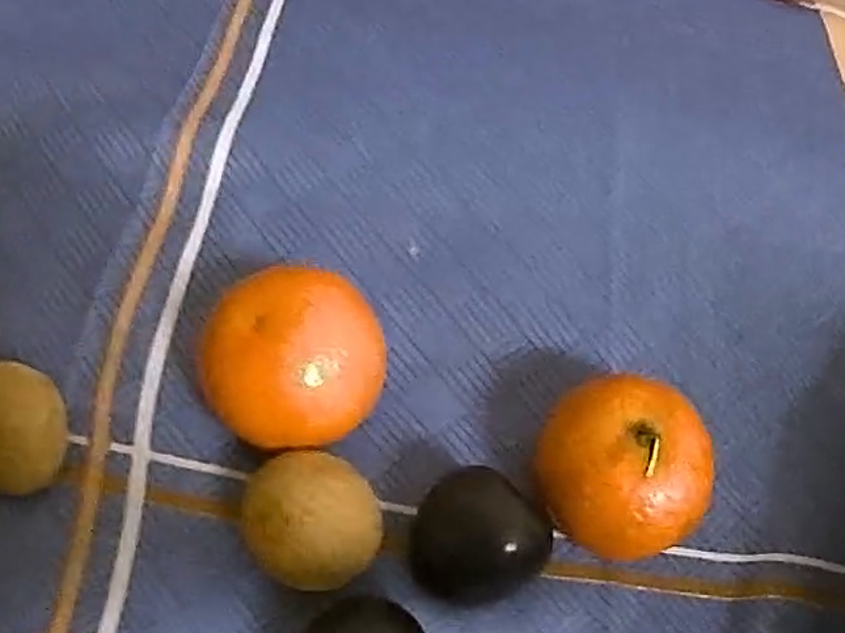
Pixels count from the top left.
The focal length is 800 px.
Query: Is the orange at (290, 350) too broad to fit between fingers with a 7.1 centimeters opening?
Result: No.
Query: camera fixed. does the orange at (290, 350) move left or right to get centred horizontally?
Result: right
